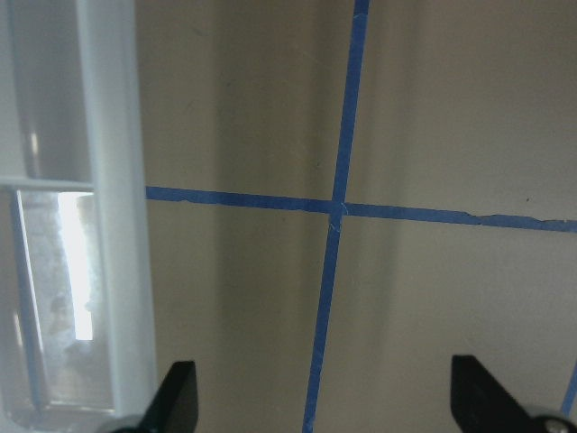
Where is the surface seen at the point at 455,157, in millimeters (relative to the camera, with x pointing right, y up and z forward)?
(121, 42, 313)

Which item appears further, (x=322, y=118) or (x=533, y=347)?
(x=533, y=347)

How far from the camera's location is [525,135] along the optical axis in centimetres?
31.1

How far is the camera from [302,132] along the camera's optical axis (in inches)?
11.90

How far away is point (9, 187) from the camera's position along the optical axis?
0.302m

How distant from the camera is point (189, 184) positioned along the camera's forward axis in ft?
1.013

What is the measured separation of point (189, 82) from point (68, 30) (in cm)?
8.5

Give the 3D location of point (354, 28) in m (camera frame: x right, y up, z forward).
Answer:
(0.042, 0.127, 0.285)

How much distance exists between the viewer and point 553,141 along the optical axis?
313 mm

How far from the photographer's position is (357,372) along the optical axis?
1.185ft

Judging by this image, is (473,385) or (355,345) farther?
(355,345)

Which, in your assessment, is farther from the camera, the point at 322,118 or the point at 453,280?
the point at 453,280

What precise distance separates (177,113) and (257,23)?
0.083m

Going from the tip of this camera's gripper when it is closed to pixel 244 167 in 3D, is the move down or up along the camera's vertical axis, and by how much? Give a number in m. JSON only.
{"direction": "up", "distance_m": 0.094}

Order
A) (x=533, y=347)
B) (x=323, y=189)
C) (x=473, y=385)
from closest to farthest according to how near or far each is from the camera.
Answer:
(x=473, y=385), (x=323, y=189), (x=533, y=347)

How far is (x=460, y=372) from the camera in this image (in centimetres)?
13.9

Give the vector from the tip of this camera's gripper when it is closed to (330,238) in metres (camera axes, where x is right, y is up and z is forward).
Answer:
(0.018, 0.041, 0.166)

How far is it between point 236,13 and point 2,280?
0.879ft

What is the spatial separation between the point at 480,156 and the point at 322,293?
16.2 cm

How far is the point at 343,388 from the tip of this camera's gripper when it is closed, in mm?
228

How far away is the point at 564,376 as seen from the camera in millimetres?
373

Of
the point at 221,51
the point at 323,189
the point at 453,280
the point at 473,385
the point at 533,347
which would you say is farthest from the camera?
the point at 533,347

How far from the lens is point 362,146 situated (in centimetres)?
30.7

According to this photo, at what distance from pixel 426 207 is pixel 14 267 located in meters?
0.321

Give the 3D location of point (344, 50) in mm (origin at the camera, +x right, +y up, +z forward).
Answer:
(35, 113, 288)

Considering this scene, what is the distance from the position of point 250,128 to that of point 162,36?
0.274 feet

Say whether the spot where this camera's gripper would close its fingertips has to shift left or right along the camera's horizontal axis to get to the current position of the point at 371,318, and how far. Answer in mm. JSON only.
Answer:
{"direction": "right", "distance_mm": 54}
